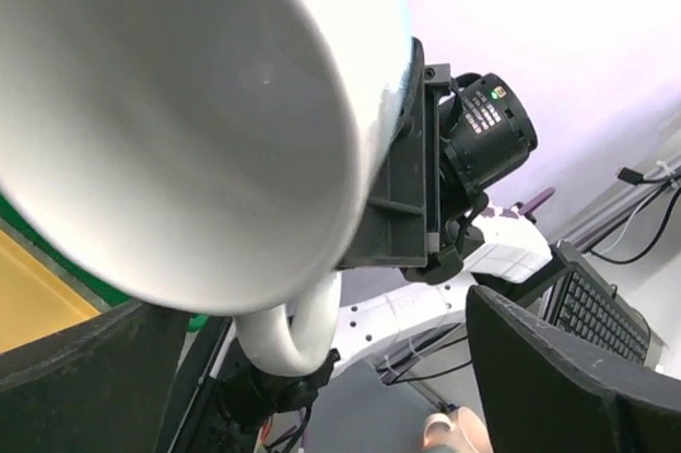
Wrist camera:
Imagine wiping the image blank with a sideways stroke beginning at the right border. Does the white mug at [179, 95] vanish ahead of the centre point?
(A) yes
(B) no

B

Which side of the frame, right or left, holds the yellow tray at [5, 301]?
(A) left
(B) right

A

